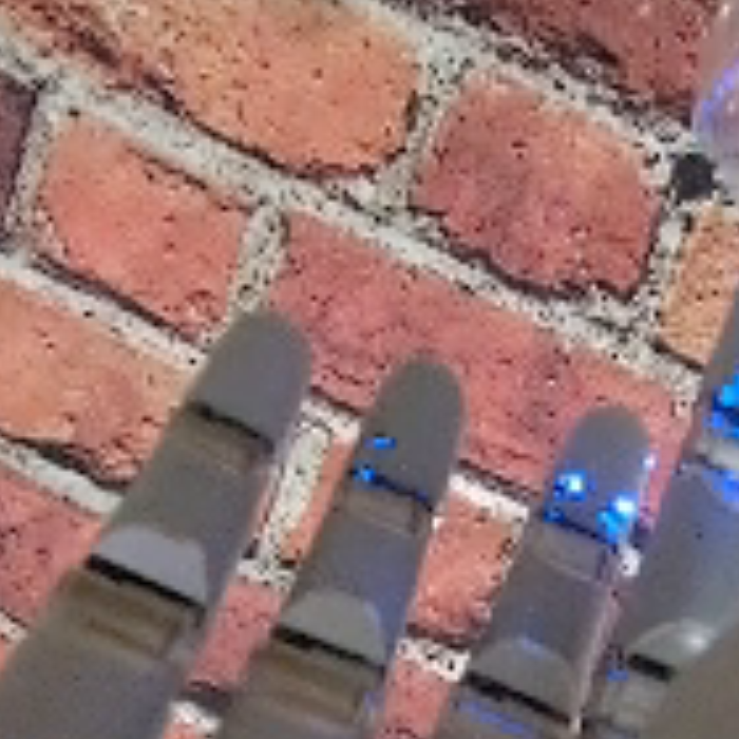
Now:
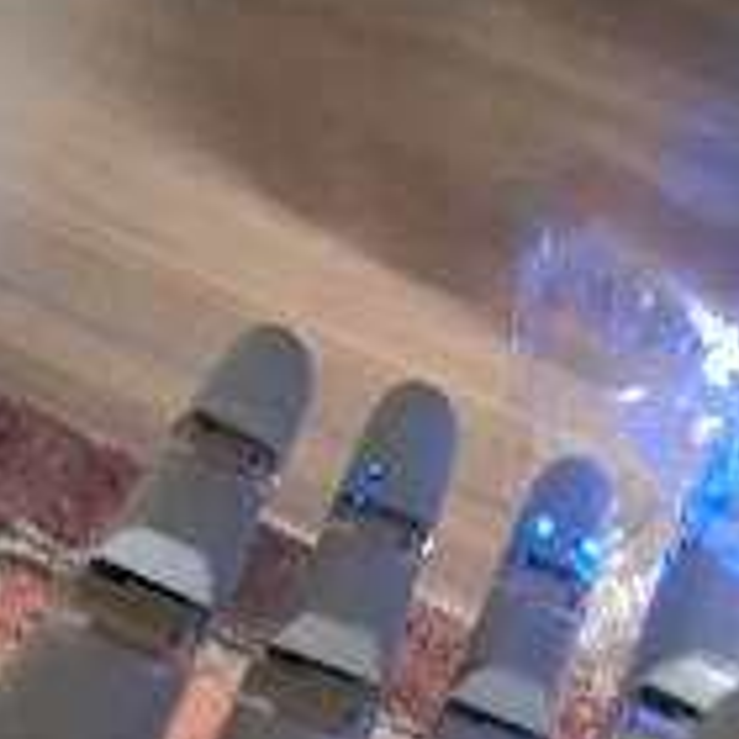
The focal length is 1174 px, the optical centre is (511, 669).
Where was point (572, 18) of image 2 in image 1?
out of view
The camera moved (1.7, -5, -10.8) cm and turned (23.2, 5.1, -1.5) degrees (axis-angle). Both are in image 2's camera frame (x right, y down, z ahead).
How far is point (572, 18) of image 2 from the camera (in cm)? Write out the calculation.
Match in image 1: out of view, so can't triangulate
Estimated depth ≈ 11.2 cm
